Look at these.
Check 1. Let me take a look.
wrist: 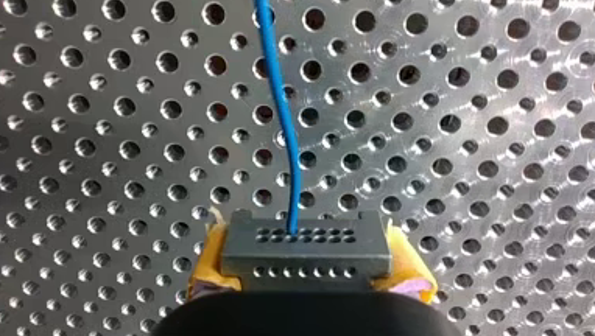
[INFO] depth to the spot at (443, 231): 22.3 centimeters.
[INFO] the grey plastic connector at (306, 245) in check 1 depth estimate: 11.5 centimeters.
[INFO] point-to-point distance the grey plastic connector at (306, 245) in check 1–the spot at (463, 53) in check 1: 12.0 centimeters.
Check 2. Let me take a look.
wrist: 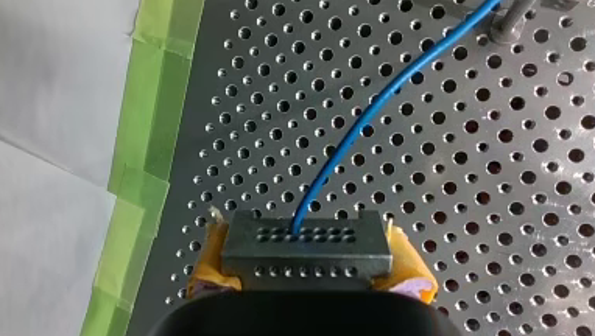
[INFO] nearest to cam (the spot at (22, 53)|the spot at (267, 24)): The spot at (267, 24).
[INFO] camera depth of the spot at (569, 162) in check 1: 20.8 centimeters.
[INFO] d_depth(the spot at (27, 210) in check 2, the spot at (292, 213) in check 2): 7.7 centimeters.
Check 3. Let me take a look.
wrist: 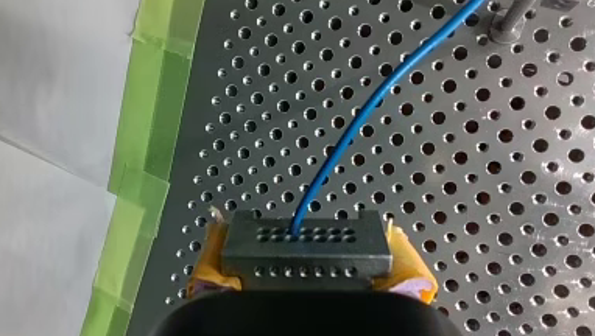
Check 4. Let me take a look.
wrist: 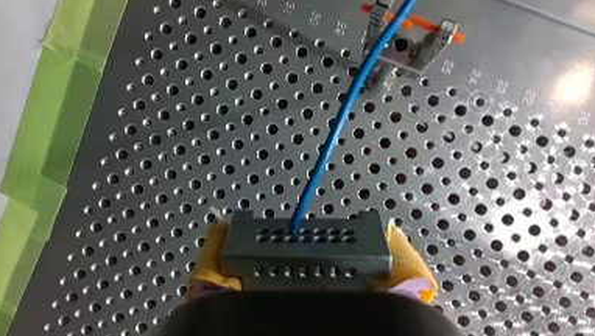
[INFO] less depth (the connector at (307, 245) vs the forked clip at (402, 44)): The connector.
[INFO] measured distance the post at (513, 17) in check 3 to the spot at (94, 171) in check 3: 31.3 centimeters.
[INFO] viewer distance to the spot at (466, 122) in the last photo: 33.3 centimeters.
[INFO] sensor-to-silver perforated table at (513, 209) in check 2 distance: 29.1 centimeters.
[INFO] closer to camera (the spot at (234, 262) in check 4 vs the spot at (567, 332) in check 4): The spot at (234, 262) in check 4.
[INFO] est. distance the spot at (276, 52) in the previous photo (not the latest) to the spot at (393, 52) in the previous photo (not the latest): 7.8 centimeters.
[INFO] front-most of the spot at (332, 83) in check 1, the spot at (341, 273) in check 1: The spot at (341, 273) in check 1.
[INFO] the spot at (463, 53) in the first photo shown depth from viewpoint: 19.2 centimeters.
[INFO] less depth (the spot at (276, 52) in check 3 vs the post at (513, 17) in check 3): The post at (513, 17) in check 3.
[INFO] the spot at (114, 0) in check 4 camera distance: 35.2 centimeters.
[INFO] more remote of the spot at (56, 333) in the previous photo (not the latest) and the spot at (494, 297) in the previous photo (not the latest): The spot at (56, 333) in the previous photo (not the latest).
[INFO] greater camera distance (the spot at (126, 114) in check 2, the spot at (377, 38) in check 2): The spot at (126, 114) in check 2.
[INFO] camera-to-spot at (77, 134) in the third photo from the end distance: 37.6 centimeters.
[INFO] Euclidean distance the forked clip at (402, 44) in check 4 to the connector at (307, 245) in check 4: 13.8 centimeters.
